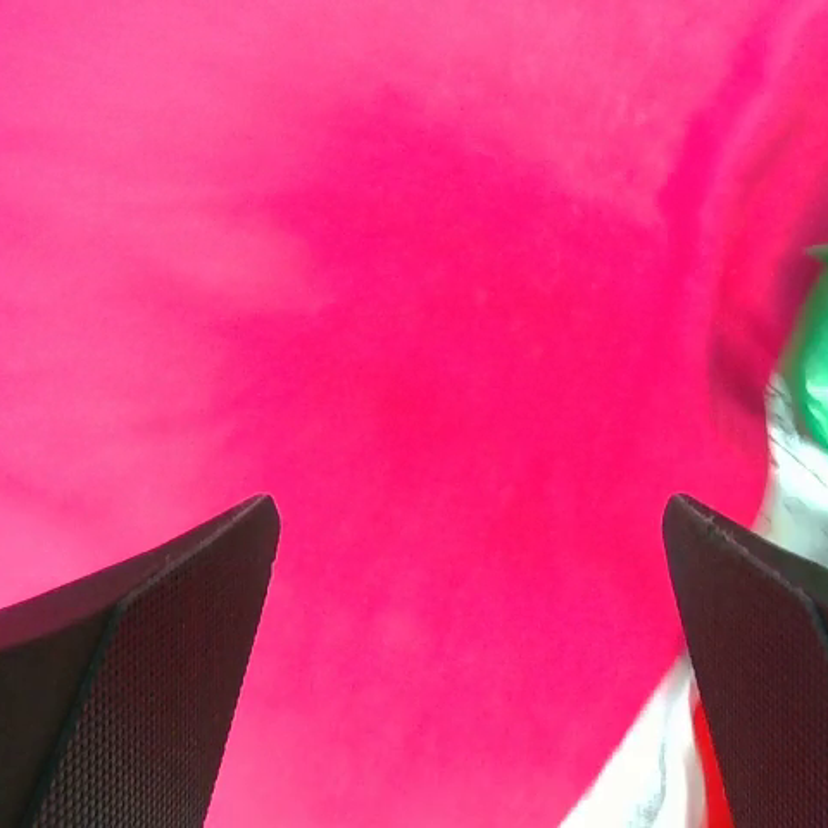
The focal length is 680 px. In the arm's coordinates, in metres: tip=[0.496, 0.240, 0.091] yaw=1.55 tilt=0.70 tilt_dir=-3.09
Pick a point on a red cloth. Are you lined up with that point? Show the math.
Red cloth: pixel (433, 271)
Going straight down, the gripper lands at: (486, 434)
Gap right in the image ~ -0.017 m
Gap up in the image ~ 0.054 m
Image right, in the arm's axes = (cos(yaw), sin(yaw)) = (cos(1.55), sin(1.55)) = (0.021, 1.000)
Image up, in the arm's axes = (-sin(yaw), cos(yaw)) = (-1.000, 0.021)
Move = gap right * image right + gap up * image up = -0.017 * (0.021, 1.000) + 0.054 * (-1.000, 0.021) = (-0.054, -0.016) m
Goal = tip + move = (0.496, 0.240) + (-0.054, -0.016) = (0.442, 0.224) m
Distance to move = sqrt((-0.054)**2 + (-0.016)**2) = 0.056 m
Lined up (within 0.02 m)? 0.056 >= 0.02, so no
